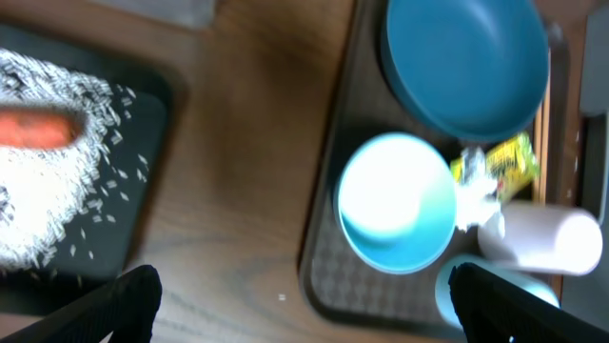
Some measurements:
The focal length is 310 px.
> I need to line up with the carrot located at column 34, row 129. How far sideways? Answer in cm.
Probably 19.1 cm left.
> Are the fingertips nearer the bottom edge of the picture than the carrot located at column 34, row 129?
Yes.
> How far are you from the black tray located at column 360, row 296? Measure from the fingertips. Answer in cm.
23.2 cm from the fingertips.
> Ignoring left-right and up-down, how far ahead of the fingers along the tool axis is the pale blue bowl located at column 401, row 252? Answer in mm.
About 161 mm.
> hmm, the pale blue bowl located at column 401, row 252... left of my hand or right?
Easy: right.
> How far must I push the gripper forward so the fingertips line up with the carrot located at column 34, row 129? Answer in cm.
About 13.5 cm, forward only.
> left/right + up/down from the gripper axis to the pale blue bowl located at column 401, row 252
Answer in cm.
You'd move 9.0 cm right and 12.6 cm down.
